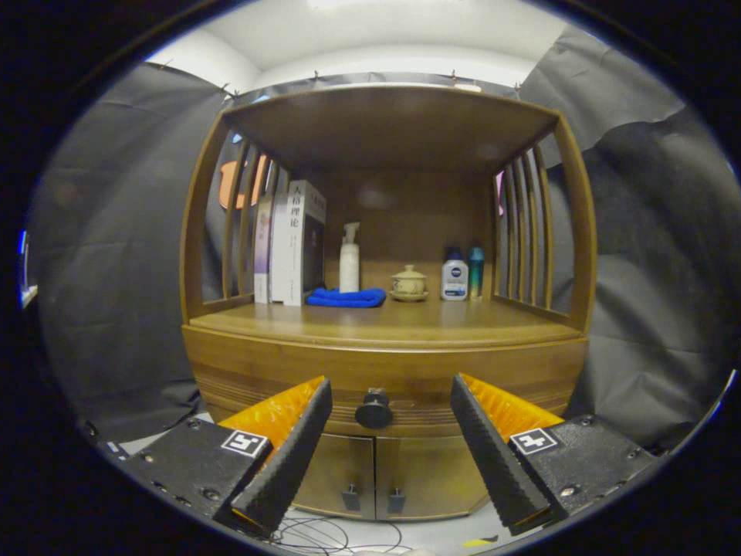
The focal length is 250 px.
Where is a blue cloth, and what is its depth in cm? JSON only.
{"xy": [329, 298], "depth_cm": 44.7}
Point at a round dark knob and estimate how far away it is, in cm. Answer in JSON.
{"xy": [373, 415], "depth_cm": 20.5}
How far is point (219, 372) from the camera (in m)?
0.246
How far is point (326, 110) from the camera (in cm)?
28.8
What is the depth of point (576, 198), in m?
0.243
